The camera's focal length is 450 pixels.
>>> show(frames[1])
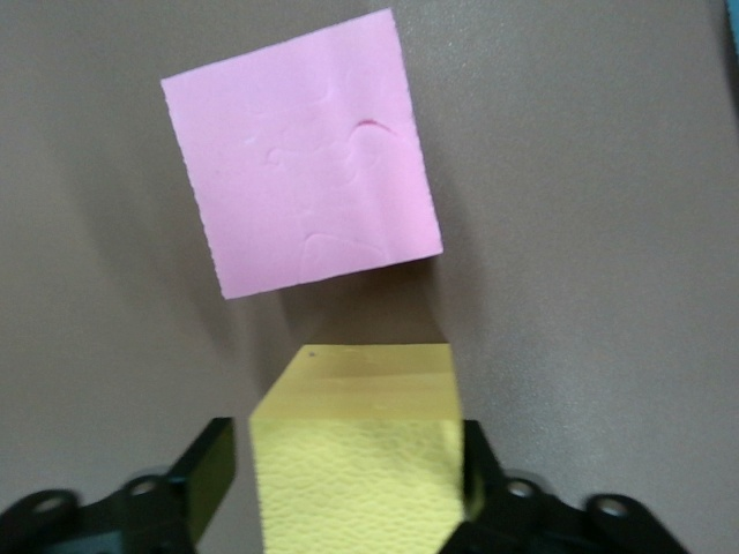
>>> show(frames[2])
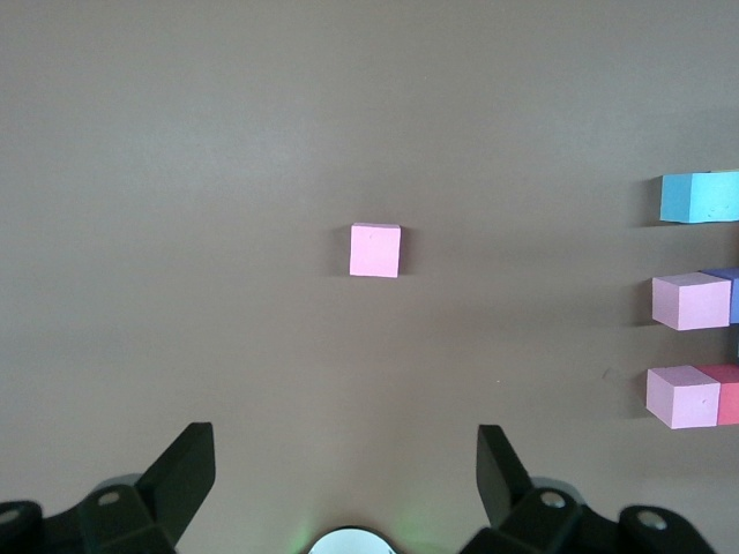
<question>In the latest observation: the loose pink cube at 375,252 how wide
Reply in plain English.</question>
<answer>That'd be about 6.2 cm.</answer>
